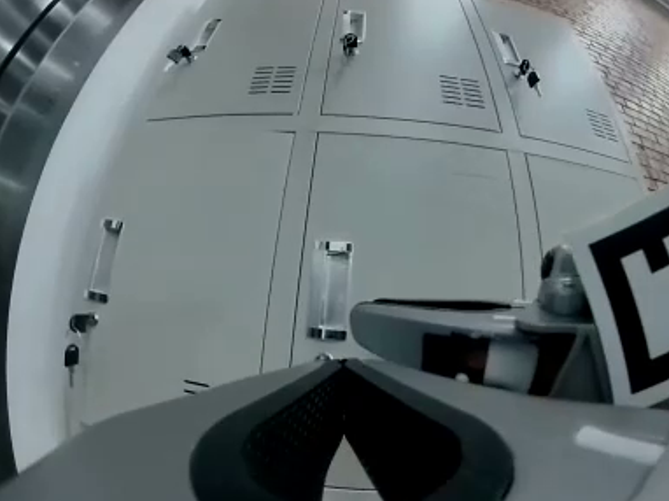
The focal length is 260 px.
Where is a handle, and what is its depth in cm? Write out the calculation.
Pixel: (328, 309)
Opposite edges: (327, 340), (333, 241)
Size in pixels = √((333 - 327)² + (340 - 241)²) = 99 px
Actual size ≈ 10.7 cm
Depth = focal length × actual size / size in pixels = 260 × 10.7 / 99 = 28.1 cm
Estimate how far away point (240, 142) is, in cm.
33.1
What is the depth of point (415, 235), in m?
0.291
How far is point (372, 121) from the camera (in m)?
0.336
